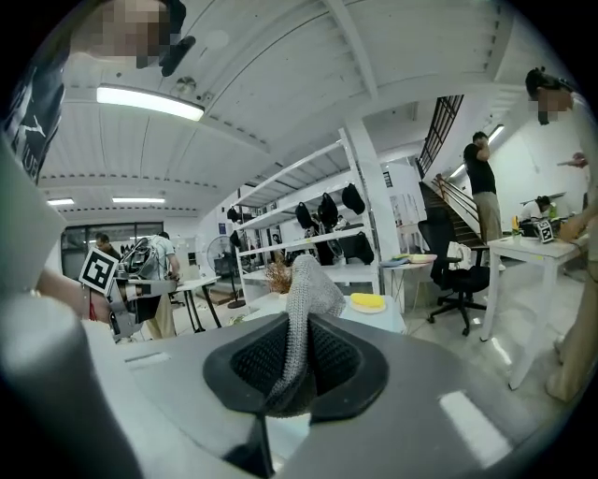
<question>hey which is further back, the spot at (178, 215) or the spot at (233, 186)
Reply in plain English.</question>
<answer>The more distant is the spot at (178, 215).</answer>
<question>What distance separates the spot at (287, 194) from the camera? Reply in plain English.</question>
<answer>2.24 m or so.</answer>
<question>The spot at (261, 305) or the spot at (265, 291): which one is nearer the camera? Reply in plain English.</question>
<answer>I'd say the spot at (261, 305).</answer>
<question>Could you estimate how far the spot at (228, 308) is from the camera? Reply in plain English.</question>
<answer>About 2.47 m.</answer>
